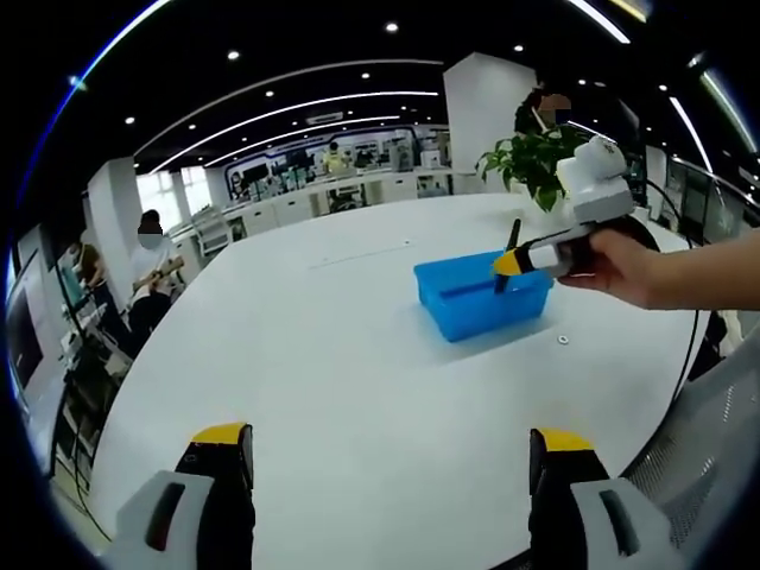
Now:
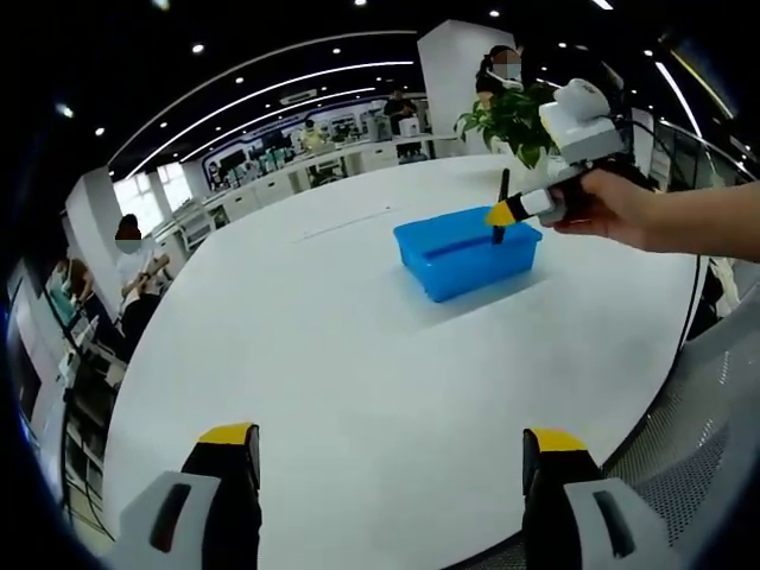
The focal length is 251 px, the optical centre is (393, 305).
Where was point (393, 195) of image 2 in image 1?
[412, 229]
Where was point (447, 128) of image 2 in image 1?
[466, 164]
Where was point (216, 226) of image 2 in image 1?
[233, 237]
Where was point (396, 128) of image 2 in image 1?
[417, 159]
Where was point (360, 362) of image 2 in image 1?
[372, 393]
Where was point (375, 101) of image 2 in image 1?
[399, 130]
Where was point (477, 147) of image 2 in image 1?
[496, 187]
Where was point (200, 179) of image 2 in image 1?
[221, 187]
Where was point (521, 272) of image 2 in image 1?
[532, 317]
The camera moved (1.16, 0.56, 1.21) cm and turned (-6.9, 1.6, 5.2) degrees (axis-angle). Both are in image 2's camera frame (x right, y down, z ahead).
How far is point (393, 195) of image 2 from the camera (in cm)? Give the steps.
In image 1: (412, 229)
Lens distortion: too large to triangulate
Depth by eye ≈ 63.0 cm
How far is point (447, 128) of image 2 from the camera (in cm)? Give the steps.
In image 1: (466, 164)
Lens distortion: too large to triangulate
Depth by eye ≈ 248.5 cm
